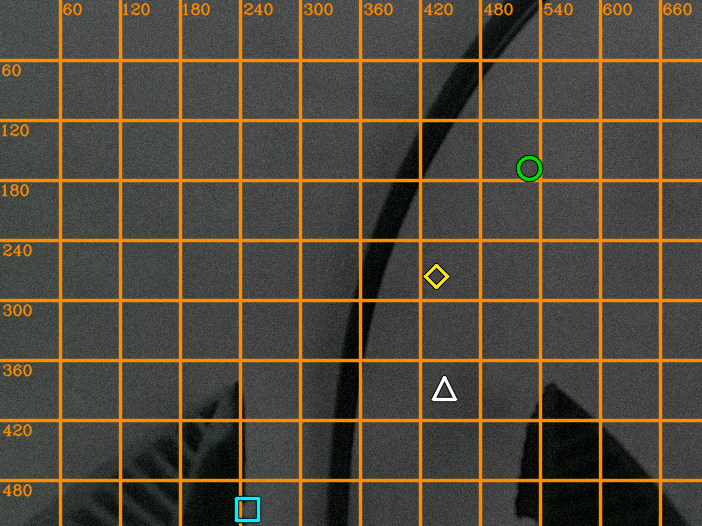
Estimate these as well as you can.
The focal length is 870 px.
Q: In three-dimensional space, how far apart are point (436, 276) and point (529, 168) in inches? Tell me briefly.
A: Around 0.8 in, point to point.
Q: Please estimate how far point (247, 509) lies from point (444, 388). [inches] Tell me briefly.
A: Somewhere around 1.4 in.
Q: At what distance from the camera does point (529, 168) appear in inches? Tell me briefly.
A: Looks like 4.8 in.
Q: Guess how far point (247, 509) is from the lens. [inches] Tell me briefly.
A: 5.4 in, roughly.
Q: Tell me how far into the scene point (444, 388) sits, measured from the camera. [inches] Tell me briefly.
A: Close to 5.1 in.
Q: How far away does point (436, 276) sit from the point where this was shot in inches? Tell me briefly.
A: 5.0 in, roughly.
